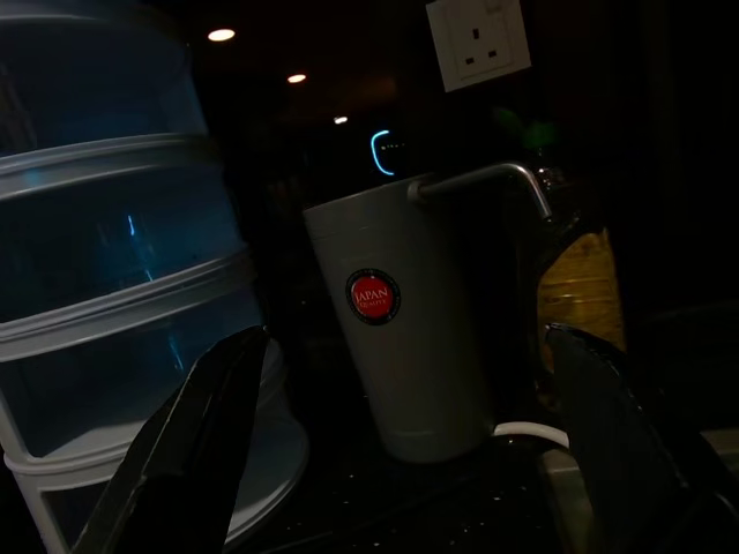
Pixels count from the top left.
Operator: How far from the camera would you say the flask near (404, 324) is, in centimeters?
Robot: About 36.2 cm from the camera.
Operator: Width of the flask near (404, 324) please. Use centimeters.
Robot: Around 10.4 cm, I'd say.
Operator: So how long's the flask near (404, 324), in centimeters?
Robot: It comes to about 23.2 cm.
